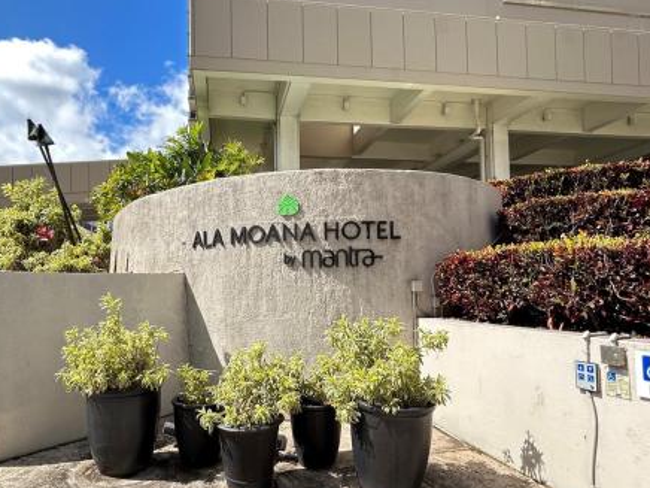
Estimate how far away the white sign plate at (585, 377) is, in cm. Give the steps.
Edges: (587, 361), (587, 392)
True size ≈ 23.5 cm
Size in the image = 392 − 361 = 31 px
Focal length ≈ 510 px
Depth = focal length × true size ÷ size in the image = 510 × 23.5 ÷ 31 = 386.6 cm
